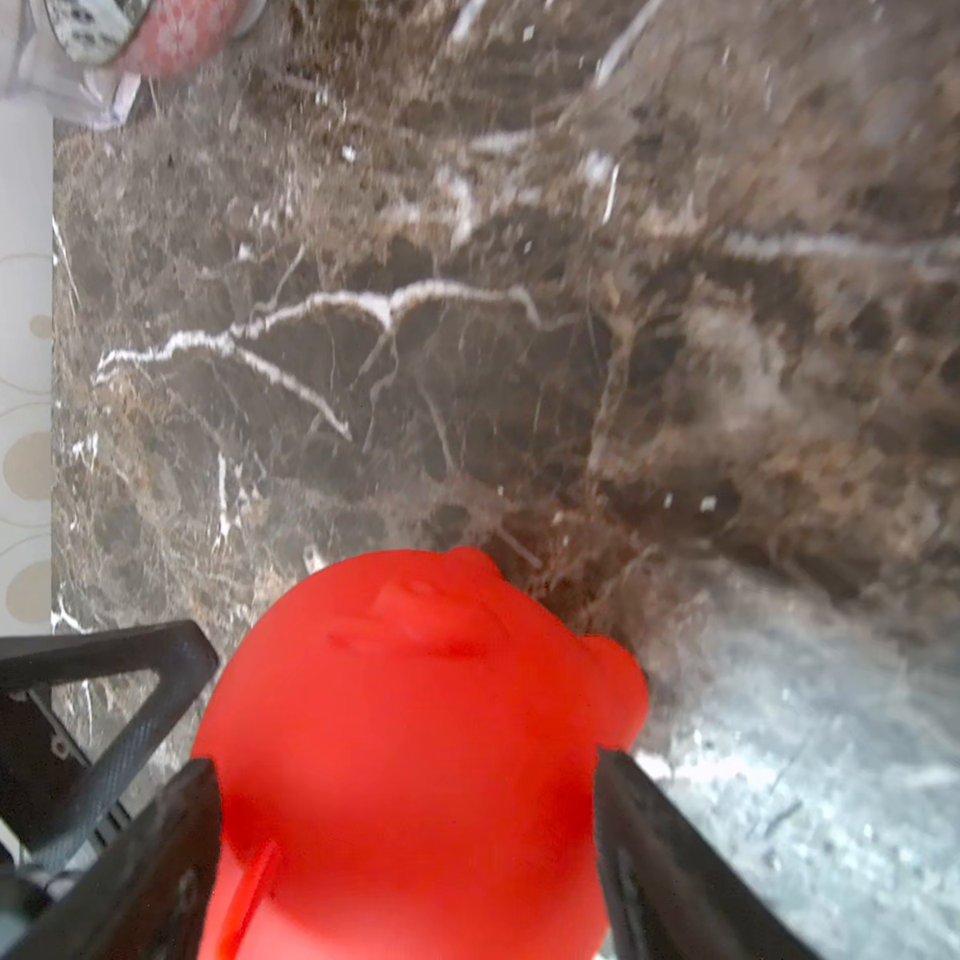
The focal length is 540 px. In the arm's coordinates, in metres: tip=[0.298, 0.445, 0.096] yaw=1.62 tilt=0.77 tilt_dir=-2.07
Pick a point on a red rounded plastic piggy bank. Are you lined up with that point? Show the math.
Red rounded plastic piggy bank: at (413, 714)
Where the gripper would land if lowered straight down: (411, 784)
Gap right in the picture ≈ 0.001 m
Gap up in the picture ≈ 0.012 m
Picture right, in the arm's axes = (cos(yaw), sin(yaw)) = (cos(1.62), sin(1.62)) = (-0.049, 0.999)
Picture up, in the arm's axes = (-sin(yaw), cos(yaw)) = (-0.999, -0.049)
Move = gap right · picture right + gap up · picture up = 0.001 · (-0.049, 0.999) + 0.012 · (-0.999, -0.049) = (-0.012, 0.000) m
Goal = tip + move = (0.298, 0.445) + (-0.012, 0.000) = (0.286, 0.445) m
Distance to move = √((-0.012)² + 0.000²) = 0.012 m
Lined up (within 0.02 m)? 0.012 < 0.02, so yes
